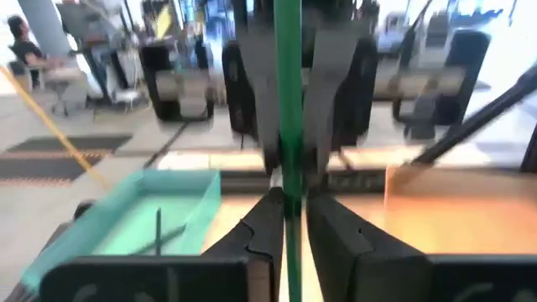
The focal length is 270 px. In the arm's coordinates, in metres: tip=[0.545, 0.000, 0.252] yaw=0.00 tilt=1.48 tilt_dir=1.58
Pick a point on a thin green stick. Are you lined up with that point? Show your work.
Thin green stick: pixel (289, 100)
Going straight down, the gripper lands at: (296, 201)
Gap right in the picture ≈ 0.000 m
Gap up in the picture ≈ -0.007 m (as if seen from straight overhead; perspective puts the point's pixel above the landing spot)
Picture right, in the arm's axes = (cos(yaw), sin(yaw)) = (cos(0.00), sin(0.00)) = (1.000, 0.000)
Picture up, in the arm's axes = (-sin(yaw), cos(yaw)) = (0.000, 1.000)
Move = gap right × picture right + gap up × picture up = 0.000 × (1.000, 0.000) + (-0.007) × (0.000, 1.000) = (0.000, -0.007) m
Goal = tip + move = (0.545, 0.000) + (0.000, -0.007) = (0.545, -0.007) m
Length of the move = √(0.000² + (-0.007)²) = 0.007 m
Lined up (within 0.02 m)? 0.007 < 0.02, so yes
